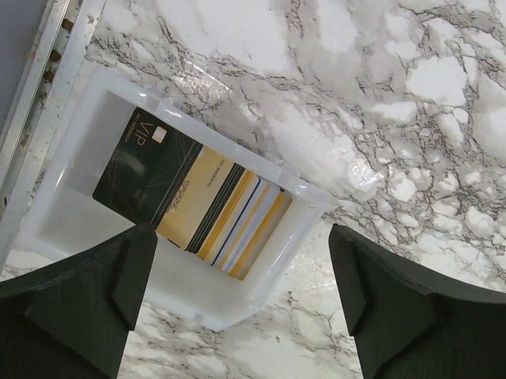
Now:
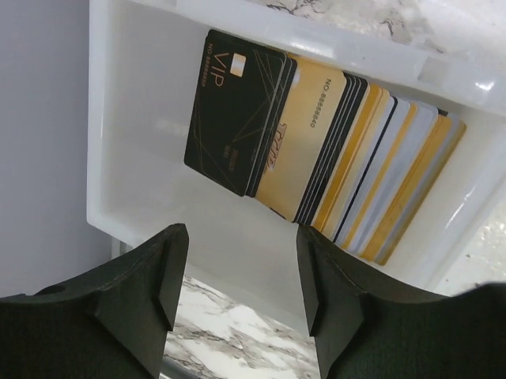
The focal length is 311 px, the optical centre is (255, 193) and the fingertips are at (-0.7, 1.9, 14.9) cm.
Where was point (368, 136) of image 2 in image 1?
[242, 197]
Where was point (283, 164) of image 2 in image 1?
[184, 207]
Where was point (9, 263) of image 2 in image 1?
out of view
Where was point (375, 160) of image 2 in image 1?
[245, 212]
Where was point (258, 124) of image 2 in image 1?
[168, 178]
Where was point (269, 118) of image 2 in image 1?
[177, 175]
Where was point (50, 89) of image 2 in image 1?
out of view
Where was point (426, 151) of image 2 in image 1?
[272, 212]
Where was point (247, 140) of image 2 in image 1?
[157, 187]
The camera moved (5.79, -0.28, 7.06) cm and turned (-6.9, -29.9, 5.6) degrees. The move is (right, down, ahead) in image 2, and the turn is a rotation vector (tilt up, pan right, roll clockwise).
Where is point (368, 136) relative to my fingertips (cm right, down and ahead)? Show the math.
Same point in image 1: (242, 197)
Lens distortion: small
Corrected for the turn = (242, 197) rotated by (6.9, 29.9, -5.6) degrees = (416, 149)
Shift in x = 416 - 368 = 48 px
Pixels from centre = 416 - 255 = 161 px
Depth = (focal length * move right - pixels from centre * move ahead) / shift = (311 * 5.79 - 161 * 7.06) / 48 = (1800.69 - 1136.66) / 48 = 664.03 / 48 = 13.8 cm
Right of the camera = (x - centre x) * depth / focal length = (368 - 255) * 13.8 / 311 = 5.0 cm
Down from the camera = (y - centre y) * depth / focal length = (136 - 193) * 13.8 / 311 = -2.5 cm
From the fingertips = (right, down, depth) - fingertips = (5.0, -2.5, 13.8) - (-0.7, 1.9, 14.9) = (5.7, -4.4, -1.1) cm
Between the fingers? no
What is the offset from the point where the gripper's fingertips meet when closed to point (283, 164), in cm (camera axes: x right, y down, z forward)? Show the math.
Same point in image 1: (184, 207)
Lens distortion: small
Corrected for the turn = (184, 207) rotated by (6.9, 29.9, -5.6) degrees = (350, 167)
Shift in x = 350 - 283 = 67 px
Pixels from centre = 350 - 255 = 95 px
Depth = (focal length * move right - pixels from centre * move ahead) / shift = (311 * 5.79 - 95 * 7.06) / 67 = (1800.69 - 670.7) / 67 = 1129.99 / 67 = 16.9 cm
Right of the camera = (x - centre x) * depth / focal length = (283 - 255) * 16.9 / 311 = 1.5 cm
Down from the camera = (y - centre y) * depth / focal length = (164 - 193) * 16.9 / 311 = -1.6 cm
From the fingertips = (right, down, depth) - fingertips = (1.5, -1.6, 16.9) - (-0.7, 1.9, 14.9) = (2.2, -3.5, 2.0) cm
Between the fingers? no
